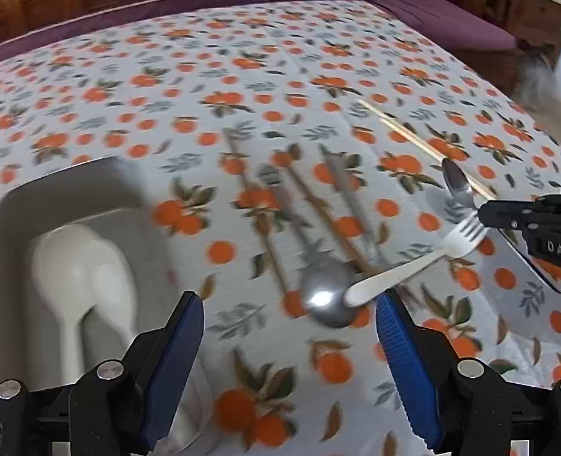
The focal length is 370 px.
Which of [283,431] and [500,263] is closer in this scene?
[283,431]

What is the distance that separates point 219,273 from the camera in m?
0.257

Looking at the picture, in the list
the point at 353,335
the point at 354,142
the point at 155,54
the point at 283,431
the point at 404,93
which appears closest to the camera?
the point at 283,431

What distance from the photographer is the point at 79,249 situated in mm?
234

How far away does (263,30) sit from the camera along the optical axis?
0.546m

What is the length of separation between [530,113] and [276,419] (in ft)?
5.993

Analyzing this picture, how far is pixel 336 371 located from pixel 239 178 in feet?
0.600

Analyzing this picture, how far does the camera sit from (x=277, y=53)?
19.17 inches

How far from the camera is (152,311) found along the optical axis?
0.763 feet

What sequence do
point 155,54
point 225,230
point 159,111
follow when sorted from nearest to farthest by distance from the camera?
point 225,230 < point 159,111 < point 155,54

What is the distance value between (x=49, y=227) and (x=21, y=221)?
2.8 cm

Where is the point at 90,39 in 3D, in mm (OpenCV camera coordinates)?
(-353, -339, 543)

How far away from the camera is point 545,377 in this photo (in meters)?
0.201

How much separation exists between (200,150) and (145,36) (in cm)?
35.1

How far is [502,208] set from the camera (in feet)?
0.767

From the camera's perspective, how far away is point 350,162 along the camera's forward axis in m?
0.339

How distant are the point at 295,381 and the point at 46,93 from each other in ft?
1.606

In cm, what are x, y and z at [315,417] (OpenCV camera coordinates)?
(2.0, 11.2, 19.6)

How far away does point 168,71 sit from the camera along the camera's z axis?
44.5 centimetres

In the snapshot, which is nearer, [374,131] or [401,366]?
[401,366]

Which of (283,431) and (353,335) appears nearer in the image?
(283,431)

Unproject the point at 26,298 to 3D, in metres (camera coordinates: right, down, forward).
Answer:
(-0.190, 0.055, 0.224)

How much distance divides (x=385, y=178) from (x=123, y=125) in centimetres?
28.1
